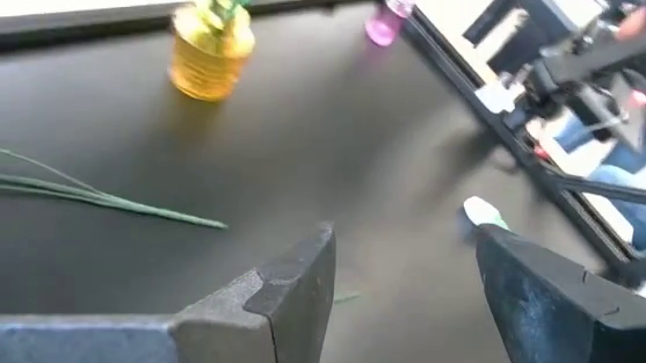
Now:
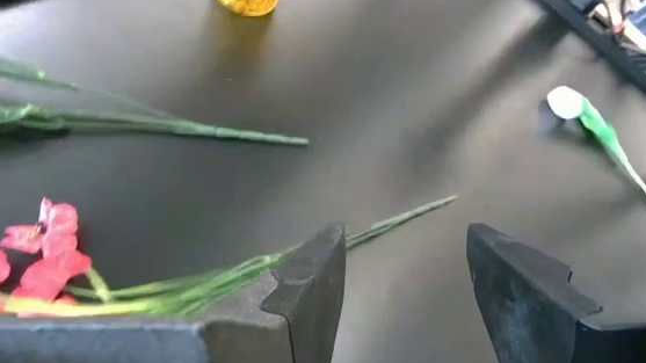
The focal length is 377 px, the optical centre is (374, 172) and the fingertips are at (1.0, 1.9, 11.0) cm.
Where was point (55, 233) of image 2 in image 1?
out of view
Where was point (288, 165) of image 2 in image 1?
[202, 244]
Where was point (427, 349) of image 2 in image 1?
out of view
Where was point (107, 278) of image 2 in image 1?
out of view
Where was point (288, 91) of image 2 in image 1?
[218, 173]
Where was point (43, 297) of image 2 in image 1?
out of view
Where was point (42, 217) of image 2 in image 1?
out of view
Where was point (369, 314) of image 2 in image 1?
out of view
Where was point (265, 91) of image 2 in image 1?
[194, 170]
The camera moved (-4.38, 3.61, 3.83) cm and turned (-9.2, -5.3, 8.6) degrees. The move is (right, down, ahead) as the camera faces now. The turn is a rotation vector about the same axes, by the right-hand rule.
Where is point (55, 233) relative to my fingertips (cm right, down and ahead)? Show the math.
Match in image 1: out of view, so can't triangulate
Depth ≈ 21.6 cm
Right of the camera ≈ -18.6 cm
Down from the camera ≈ 3.5 cm
From the fingertips = (right, down, depth) - fingertips = (-18.6, 3.5, 21.6) - (1.0, 1.9, 11.0) = (-19.6, 1.6, 10.6) cm
Is that point where the fingertips would close? no
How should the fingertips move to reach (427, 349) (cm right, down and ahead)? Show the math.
Match in image 1: out of view, so can't triangulate
Depth ≈ 28.5 cm
Right of the camera ≈ 4.1 cm
Down from the camera ≈ 13.5 cm
From the fingertips = (right, down, depth) - fingertips = (4.1, 13.5, 28.5) - (1.0, 1.9, 11.0) = (3.1, 11.6, 17.5) cm
Is that point where the fingertips would close? no
